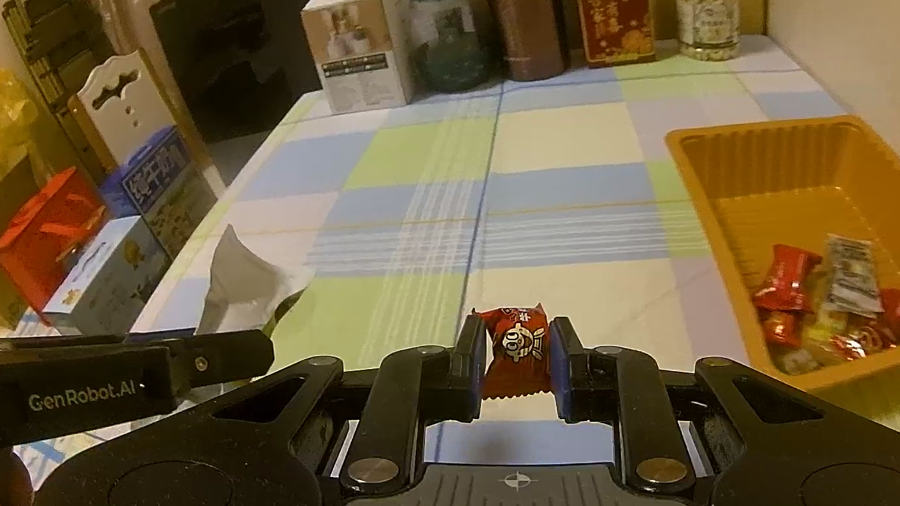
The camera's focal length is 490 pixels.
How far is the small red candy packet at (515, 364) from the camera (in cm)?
13.9
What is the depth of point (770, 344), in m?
0.293
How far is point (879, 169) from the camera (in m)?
0.355
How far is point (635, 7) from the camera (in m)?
0.654
